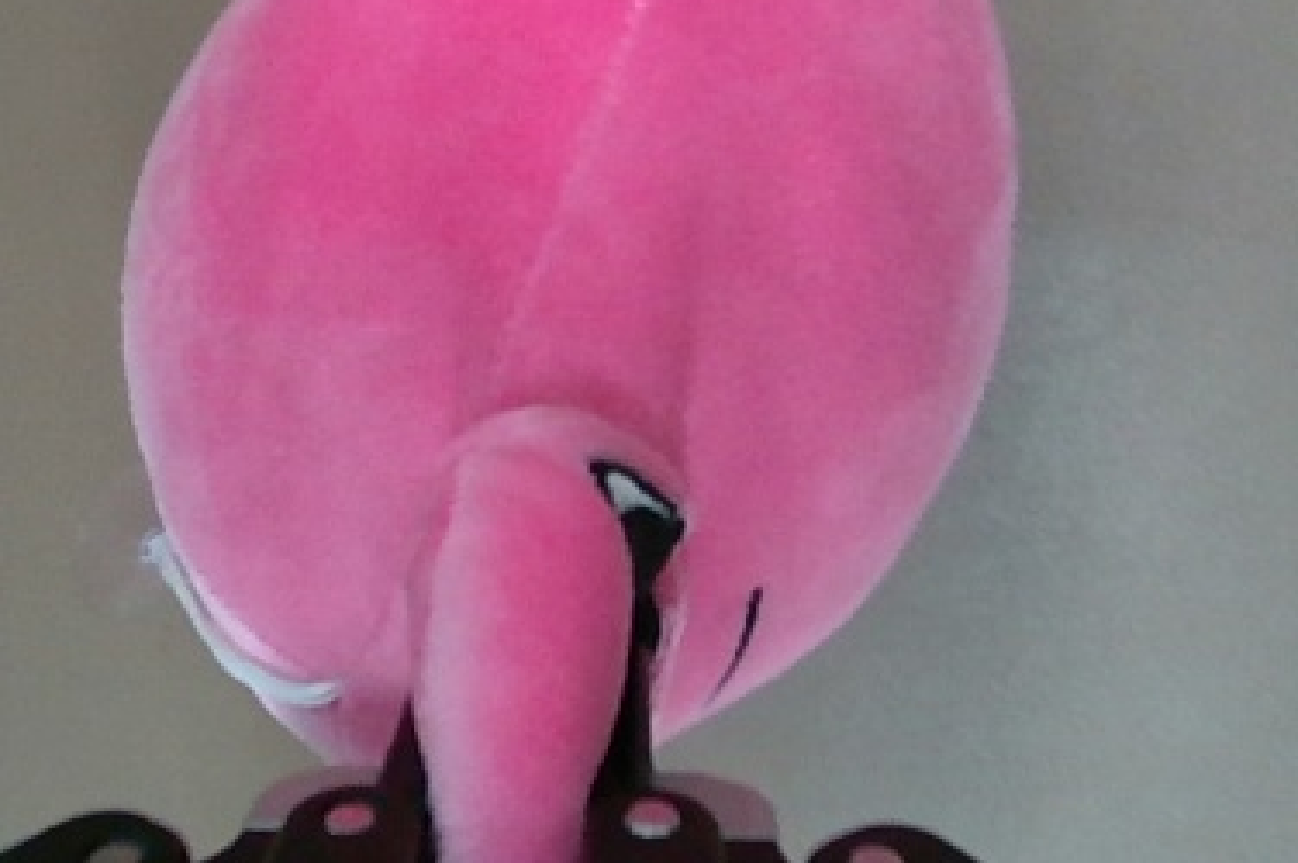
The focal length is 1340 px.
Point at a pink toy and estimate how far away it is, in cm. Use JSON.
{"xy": [581, 181], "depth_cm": 15.6}
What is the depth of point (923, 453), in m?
0.176
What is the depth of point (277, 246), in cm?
16.2
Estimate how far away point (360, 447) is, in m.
0.157
